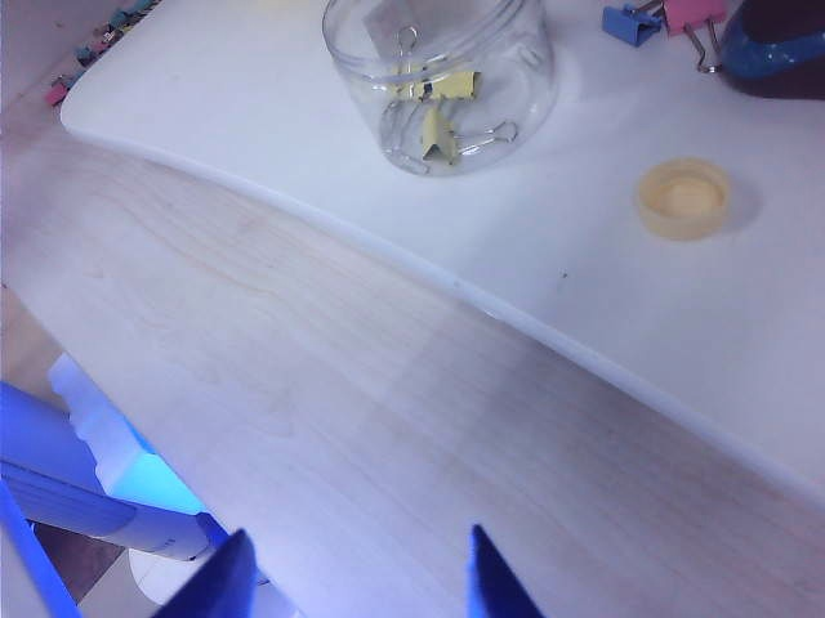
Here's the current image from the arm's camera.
Distance from the claw tips to the clip near (632, 25) is estimated at 28.2 centimeters.
